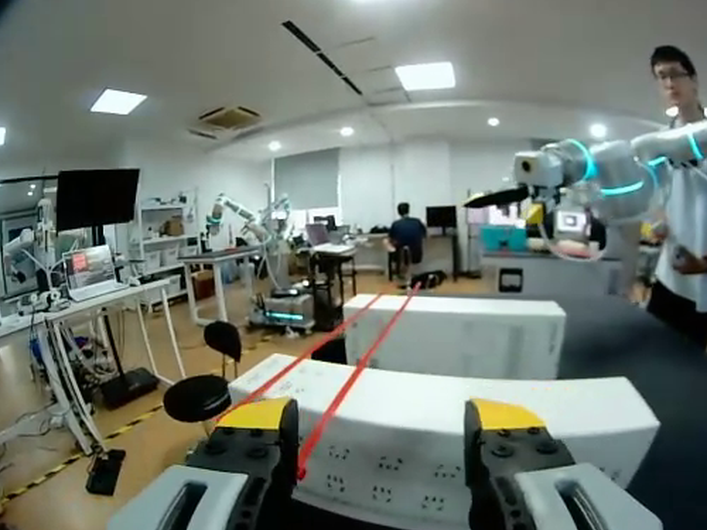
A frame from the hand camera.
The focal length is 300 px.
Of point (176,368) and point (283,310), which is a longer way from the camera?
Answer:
point (283,310)
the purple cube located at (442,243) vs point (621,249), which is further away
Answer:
can't see any purple cube
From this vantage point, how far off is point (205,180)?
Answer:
~473 centimeters
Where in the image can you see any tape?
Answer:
(351,383)
